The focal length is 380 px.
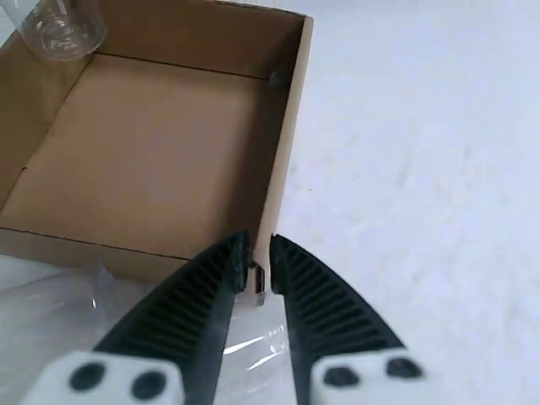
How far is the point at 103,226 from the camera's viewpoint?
0.670 ft

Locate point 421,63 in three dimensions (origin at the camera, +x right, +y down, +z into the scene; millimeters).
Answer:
(114, -110, 302)

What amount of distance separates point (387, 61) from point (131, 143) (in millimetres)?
204

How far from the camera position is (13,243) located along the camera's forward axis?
0.616ft

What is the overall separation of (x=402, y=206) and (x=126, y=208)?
0.16 metres

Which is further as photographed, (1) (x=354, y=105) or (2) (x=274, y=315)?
(1) (x=354, y=105)

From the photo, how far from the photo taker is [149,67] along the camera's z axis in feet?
0.86

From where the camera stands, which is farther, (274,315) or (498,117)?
(498,117)

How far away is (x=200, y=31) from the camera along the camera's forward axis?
25.2cm

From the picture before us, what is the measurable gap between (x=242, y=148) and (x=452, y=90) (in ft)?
0.55

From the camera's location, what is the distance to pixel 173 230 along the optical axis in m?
0.21

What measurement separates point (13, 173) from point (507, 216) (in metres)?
0.29

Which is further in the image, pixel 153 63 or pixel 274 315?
pixel 153 63

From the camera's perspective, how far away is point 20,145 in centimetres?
21.5

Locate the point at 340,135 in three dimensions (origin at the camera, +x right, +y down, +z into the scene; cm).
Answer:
(4.3, -4.6, 25.8)

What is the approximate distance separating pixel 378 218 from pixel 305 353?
15.0 centimetres

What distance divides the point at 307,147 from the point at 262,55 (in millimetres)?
73

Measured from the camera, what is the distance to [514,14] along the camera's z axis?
350mm

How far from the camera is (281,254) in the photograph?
125 mm

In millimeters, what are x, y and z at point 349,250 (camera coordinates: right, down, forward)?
(41, 27, 217)

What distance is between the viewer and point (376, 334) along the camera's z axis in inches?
3.51
